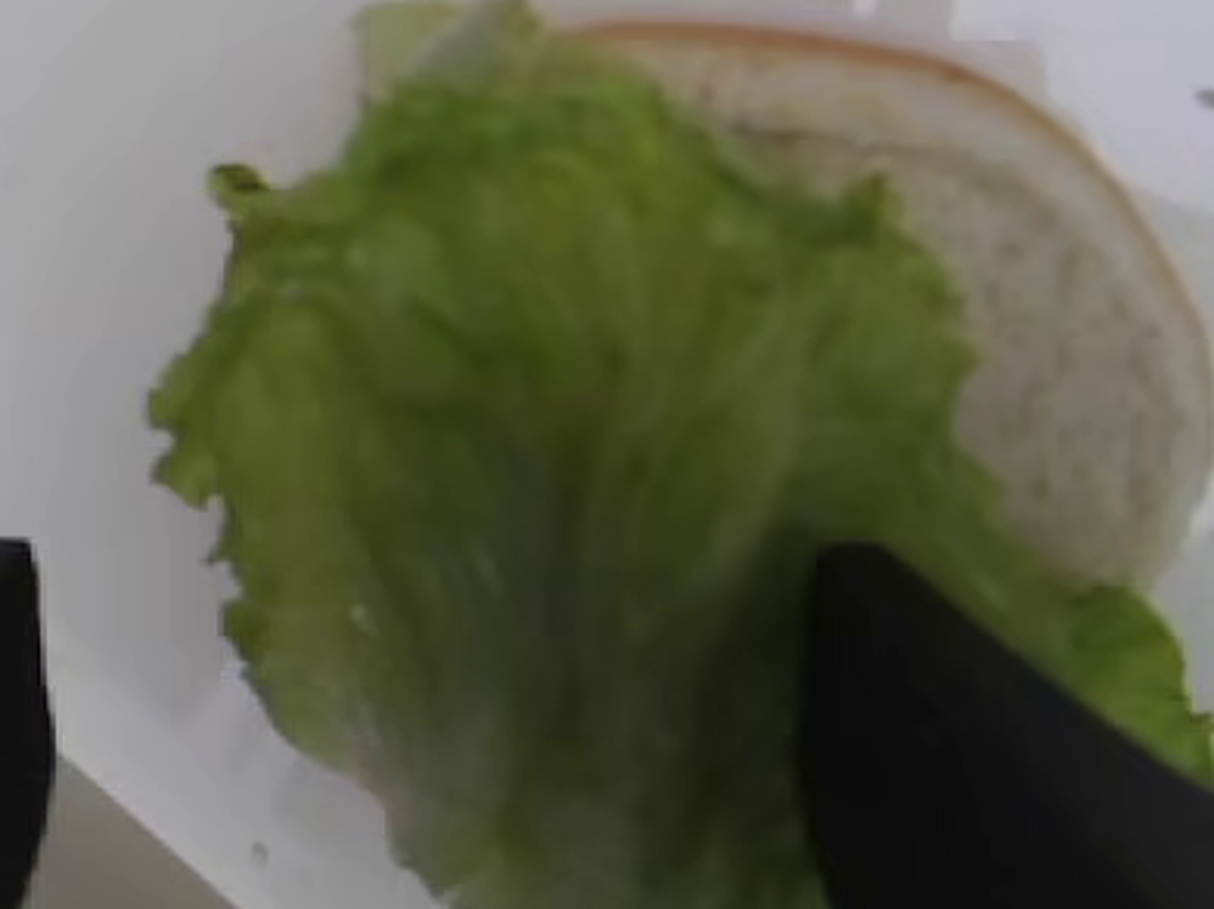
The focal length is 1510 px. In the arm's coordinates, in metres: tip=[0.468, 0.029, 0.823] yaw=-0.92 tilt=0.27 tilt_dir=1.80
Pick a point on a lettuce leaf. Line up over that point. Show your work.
Lettuce leaf: at (538, 389)
Where the gripper would land: (446, 616)
Offset right in the picture ≈ 0.007 m
Offset up in the picture ≈ 0.020 m
Picture right, in the arm's axes = (cos(yaw), sin(yaw)) = (cos(-0.92), sin(-0.92)) = (0.606, -0.796)
Picture up, in the arm's axes = (-sin(yaw), cos(yaw)) = (0.796, 0.606)
Move = offset right × picture right + offset up × picture up = 0.007 × (0.606, -0.796) + 0.020 × (0.796, 0.606) = (0.020, 0.007) m
Goal = tip + move = (0.468, 0.029) + (0.020, 0.007) = (0.488, 0.036) m
Distance to move = √(0.020² + 0.007²) = 0.021 m
Lined up before the move (within 0.02 m)? 0.021 ≥ 0.02, so no
